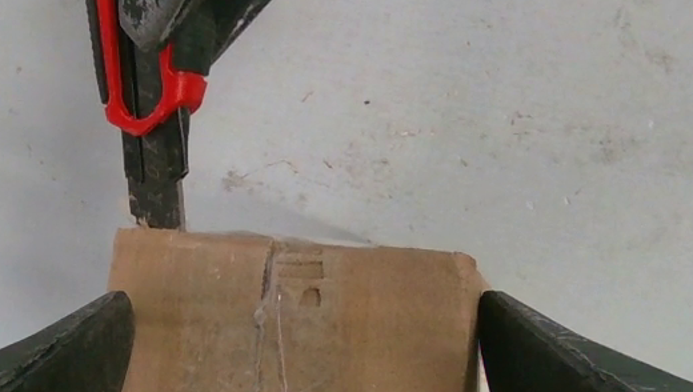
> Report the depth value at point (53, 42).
about 36.0 centimetres
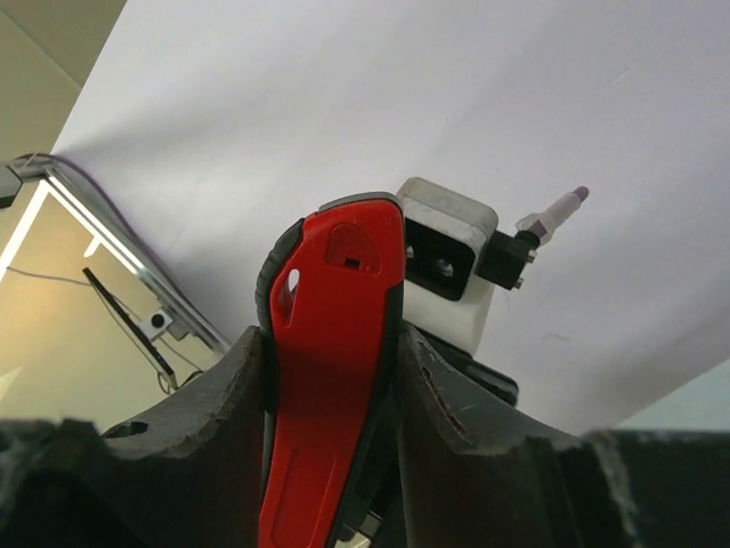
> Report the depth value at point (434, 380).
about 10.9 centimetres
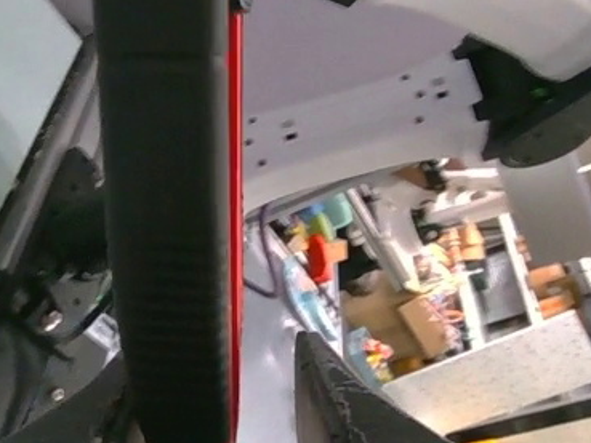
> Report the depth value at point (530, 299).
about 433.7 centimetres
